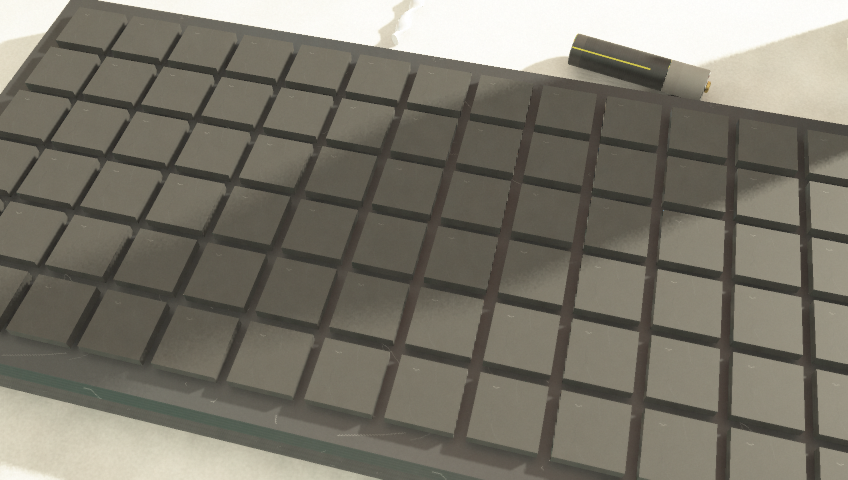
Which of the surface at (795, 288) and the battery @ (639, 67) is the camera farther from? the battery @ (639, 67)
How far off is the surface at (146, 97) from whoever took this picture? approx. 23.0 cm
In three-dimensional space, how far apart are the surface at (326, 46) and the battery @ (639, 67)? approx. 10.0 cm
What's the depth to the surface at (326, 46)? approx. 24.6 cm
